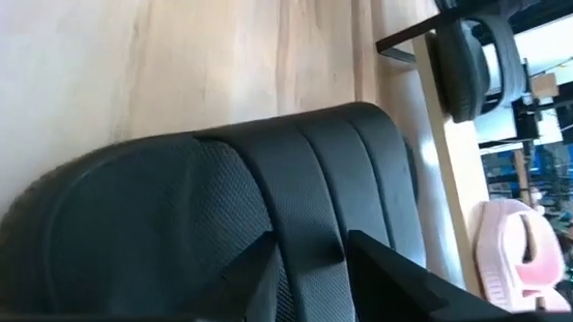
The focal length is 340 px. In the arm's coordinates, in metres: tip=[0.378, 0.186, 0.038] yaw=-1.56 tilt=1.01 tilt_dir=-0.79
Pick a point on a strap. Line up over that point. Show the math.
Strap: pixel (301, 155)
Where the gripper would land: (319, 243)
Error right in the picture: about -0.011 m
Error up in the picture: about 0.027 m
Picture right, in the arm's axes = (cos(yaw), sin(yaw)) = (cos(-1.56), sin(-1.56)) = (0.011, -1.000)
Picture up, in the arm's axes = (-sin(yaw), cos(yaw)) = (1.000, 0.011)
Move = error right * picture right + error up * picture up = -0.011 * (0.011, -1.000) + 0.027 * (1.000, 0.011) = (0.027, 0.011) m
Target = tip + move = (0.378, 0.186) + (0.027, 0.011) = (0.405, 0.197) m
Length of the move = sqrt(0.027^2 + 0.011^2) = 0.029 m
Lined up already (within 0.02 m)? 0.029 >= 0.02, so no
